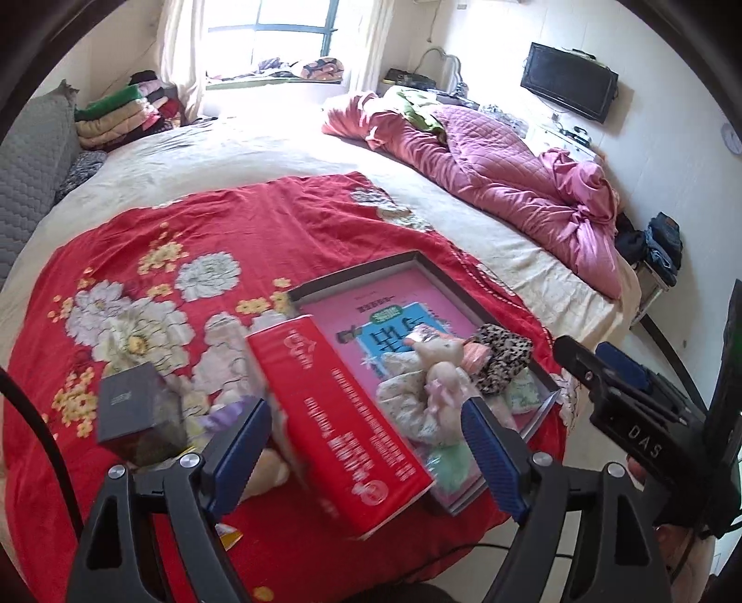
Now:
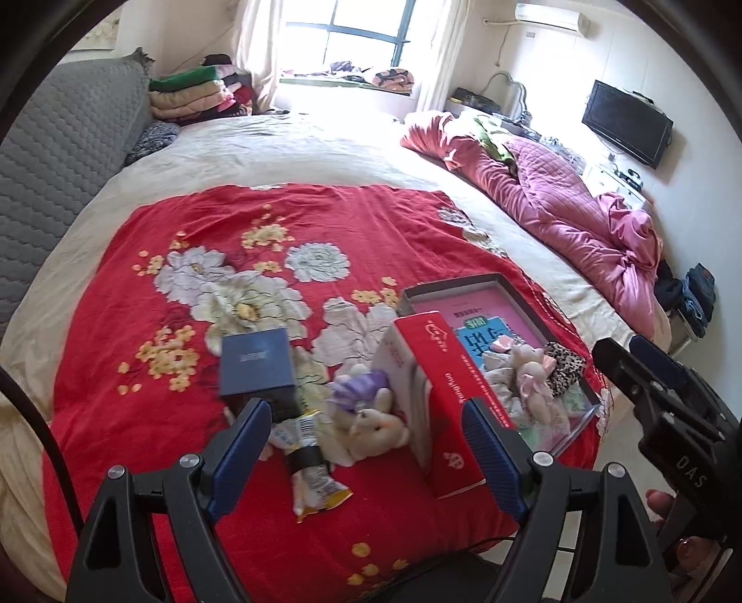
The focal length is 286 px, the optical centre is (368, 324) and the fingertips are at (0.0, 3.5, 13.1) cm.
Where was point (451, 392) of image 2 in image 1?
[312, 422]
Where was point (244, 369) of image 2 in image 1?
[115, 413]
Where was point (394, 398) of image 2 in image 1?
[269, 427]
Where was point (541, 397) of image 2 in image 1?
[453, 411]
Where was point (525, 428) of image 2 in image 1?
[447, 447]
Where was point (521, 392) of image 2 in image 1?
[429, 405]
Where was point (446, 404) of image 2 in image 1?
[307, 438]
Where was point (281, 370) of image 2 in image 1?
[142, 410]
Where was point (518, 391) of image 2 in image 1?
[428, 402]
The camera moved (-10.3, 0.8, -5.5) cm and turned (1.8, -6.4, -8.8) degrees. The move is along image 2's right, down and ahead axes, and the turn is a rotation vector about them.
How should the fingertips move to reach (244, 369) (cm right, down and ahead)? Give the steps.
In image 1: (115, 413)
Lens distortion: too large to triangulate
Estimated depth ~ 25.1 cm
Right of the camera ~ -11.8 cm
Down from the camera ~ 4.3 cm
From the fingertips = (right, down, depth) - fingertips = (-11.8, 4.3, 25.1) - (0.0, 3.5, 13.1) = (-11.8, 0.8, 12.0) cm
Would the fingertips close on that exact spot? no
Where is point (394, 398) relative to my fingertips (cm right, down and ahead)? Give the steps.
In image 1: (269, 427)
Lens distortion: too large to triangulate
Estimated depth ~ 29.1 cm
Right of the camera ~ 2.7 cm
Down from the camera ~ 7.7 cm
From the fingertips = (right, down, depth) - fingertips = (2.7, 7.7, 29.1) - (0.0, 3.5, 13.1) = (2.7, 4.2, 16.0) cm
Would the fingertips close on that exact spot? no
